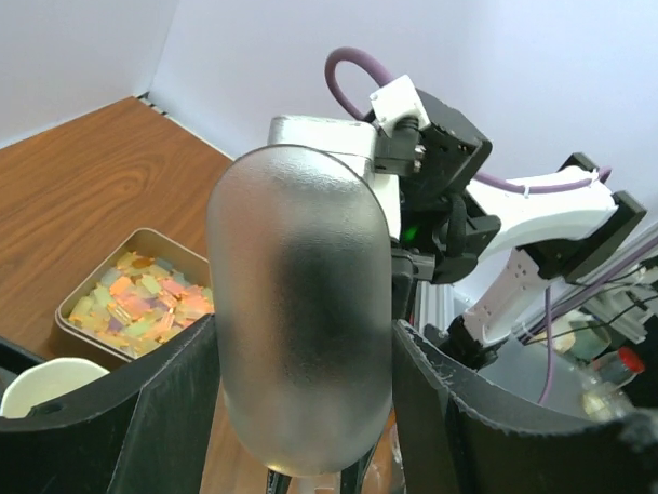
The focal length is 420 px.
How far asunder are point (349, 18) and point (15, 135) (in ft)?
1.907

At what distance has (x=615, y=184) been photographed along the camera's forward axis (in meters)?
0.790

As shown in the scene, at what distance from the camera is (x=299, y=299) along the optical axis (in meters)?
0.122

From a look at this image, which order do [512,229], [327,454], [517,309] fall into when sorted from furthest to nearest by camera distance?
[517,309], [512,229], [327,454]

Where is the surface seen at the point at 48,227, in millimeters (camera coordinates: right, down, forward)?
(-372, -26, 554)

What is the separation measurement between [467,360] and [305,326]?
0.644 meters

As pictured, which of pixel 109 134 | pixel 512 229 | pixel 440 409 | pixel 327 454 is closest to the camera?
pixel 440 409

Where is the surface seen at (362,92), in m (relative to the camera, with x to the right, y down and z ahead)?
(0.066, -0.304, 0.833)

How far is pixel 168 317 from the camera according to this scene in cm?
54.6

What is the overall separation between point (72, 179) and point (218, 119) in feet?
1.245

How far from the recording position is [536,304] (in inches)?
38.06

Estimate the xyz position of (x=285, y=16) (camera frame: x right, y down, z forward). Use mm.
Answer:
(-81, -433, 796)

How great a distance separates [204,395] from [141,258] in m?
0.524

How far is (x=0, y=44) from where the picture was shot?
0.506 meters

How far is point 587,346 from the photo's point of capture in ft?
3.532

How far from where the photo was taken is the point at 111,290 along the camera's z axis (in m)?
0.529

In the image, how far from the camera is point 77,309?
19.13 inches

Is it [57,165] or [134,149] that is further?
[134,149]

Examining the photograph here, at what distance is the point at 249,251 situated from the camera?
121 mm

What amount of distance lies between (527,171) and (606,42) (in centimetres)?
23.6

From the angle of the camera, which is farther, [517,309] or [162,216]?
[162,216]

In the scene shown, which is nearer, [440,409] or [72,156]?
[440,409]

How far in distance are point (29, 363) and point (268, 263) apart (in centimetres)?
42.3
